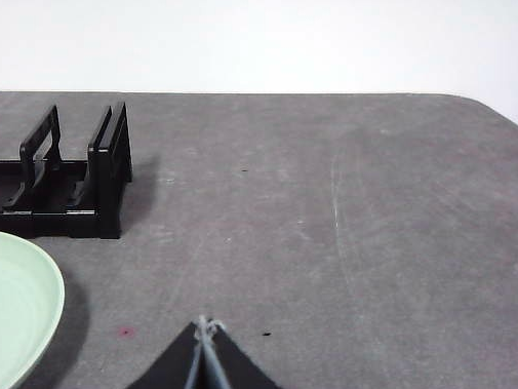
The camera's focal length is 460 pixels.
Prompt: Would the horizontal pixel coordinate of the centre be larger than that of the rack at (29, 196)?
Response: yes

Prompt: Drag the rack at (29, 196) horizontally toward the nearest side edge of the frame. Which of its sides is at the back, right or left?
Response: right

